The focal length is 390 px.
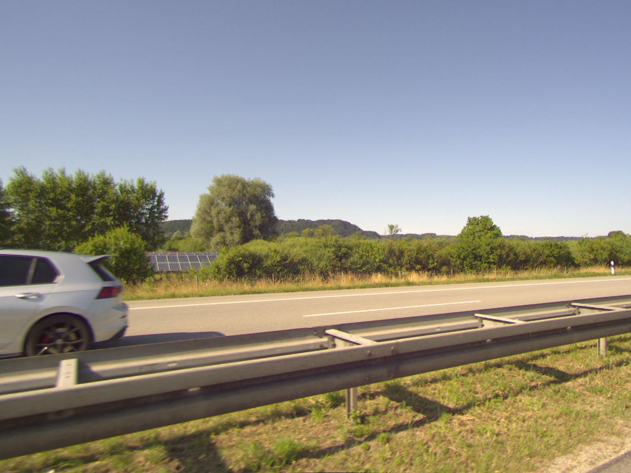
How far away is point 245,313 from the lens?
6.02 m

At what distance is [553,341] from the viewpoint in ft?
13.0

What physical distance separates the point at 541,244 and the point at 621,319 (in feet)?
135

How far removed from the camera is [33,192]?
2410 inches

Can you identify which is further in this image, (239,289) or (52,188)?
(52,188)

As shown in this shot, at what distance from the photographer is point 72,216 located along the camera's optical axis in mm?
62203

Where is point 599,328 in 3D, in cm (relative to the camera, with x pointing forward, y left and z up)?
(438, -334, -104)

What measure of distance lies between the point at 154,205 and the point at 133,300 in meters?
69.5

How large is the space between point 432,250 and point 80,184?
56068 millimetres

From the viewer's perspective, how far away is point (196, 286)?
18.7 feet

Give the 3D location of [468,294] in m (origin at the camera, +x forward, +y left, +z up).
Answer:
(12.84, -5.17, -1.88)

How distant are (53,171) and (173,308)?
2854 inches

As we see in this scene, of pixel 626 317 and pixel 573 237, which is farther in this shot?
pixel 573 237

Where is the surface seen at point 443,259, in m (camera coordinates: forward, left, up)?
(34.51, -11.59, -2.02)

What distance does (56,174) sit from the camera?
2537 inches

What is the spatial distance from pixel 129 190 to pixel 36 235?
50.1 feet

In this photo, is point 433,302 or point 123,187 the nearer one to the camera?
point 433,302

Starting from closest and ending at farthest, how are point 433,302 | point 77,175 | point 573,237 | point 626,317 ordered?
point 626,317 < point 433,302 < point 573,237 < point 77,175

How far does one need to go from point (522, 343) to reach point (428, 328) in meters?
0.91

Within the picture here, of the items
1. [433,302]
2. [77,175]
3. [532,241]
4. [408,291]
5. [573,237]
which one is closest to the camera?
[433,302]

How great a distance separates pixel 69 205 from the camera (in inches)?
2470

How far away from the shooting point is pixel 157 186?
6849cm

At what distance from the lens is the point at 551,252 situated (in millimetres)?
41237
